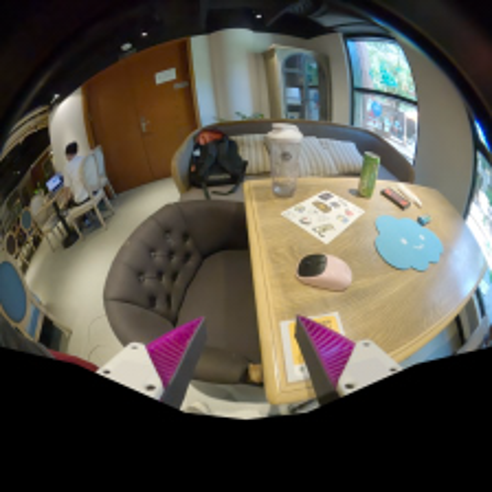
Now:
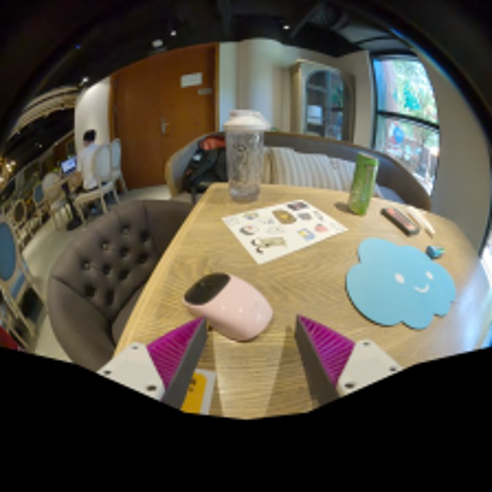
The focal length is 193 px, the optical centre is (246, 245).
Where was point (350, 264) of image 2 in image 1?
[374, 236]
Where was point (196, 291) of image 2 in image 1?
[306, 268]
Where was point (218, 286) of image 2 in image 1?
[322, 262]
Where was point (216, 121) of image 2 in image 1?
[196, 113]
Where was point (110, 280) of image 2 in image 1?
[165, 285]
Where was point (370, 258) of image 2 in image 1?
[384, 230]
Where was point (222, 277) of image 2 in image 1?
[320, 256]
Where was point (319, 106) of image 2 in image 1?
[297, 87]
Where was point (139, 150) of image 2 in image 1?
[122, 153]
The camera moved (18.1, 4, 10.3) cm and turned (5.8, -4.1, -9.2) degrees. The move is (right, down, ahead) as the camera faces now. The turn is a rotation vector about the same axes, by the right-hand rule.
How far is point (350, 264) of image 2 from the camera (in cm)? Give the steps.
Same point in image 1: (374, 236)
Lens distortion: too large to triangulate
Estimated depth ≈ 27.5 cm
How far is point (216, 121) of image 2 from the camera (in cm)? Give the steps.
Same point in image 1: (196, 113)
Lens distortion: too large to triangulate
Estimated depth ≈ 238.6 cm
